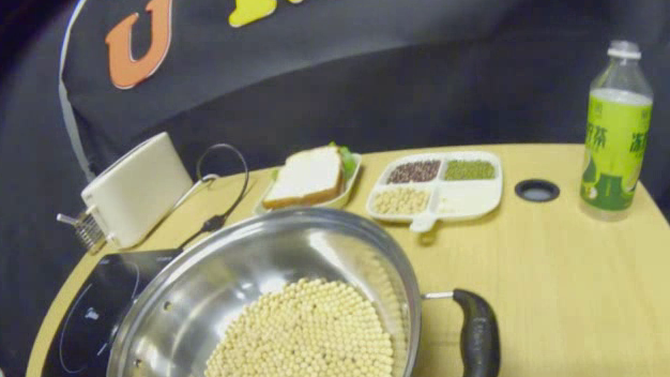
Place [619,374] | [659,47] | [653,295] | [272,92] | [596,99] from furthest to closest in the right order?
[272,92], [659,47], [596,99], [653,295], [619,374]

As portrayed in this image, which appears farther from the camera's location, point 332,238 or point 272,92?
point 272,92

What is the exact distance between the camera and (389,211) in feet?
1.288

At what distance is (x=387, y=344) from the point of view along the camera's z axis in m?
0.215

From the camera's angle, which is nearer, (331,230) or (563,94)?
(331,230)

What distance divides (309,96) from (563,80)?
0.485m

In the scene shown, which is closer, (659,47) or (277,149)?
(659,47)

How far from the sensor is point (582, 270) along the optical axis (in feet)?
0.742

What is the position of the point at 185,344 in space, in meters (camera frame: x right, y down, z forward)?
(-0.155, 0.145, 0.275)

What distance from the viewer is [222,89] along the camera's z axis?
0.746 meters

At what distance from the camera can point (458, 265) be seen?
29.0cm

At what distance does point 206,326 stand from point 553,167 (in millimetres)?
467

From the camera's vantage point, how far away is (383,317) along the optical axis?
23.7cm

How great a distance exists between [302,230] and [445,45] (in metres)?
0.466

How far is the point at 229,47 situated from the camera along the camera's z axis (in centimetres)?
69.6

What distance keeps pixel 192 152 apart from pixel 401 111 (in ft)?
1.809

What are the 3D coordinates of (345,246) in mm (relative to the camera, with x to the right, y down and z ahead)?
(8, 55, 286)

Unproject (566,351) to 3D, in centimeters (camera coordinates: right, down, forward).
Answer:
(15.1, 12.3, 16.8)

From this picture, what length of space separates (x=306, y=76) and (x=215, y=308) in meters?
0.531

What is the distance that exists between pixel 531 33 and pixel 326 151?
419mm

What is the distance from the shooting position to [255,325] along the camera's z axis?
0.276 m

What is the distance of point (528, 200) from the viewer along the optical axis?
1.128 ft

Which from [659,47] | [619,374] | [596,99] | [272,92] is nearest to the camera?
[619,374]
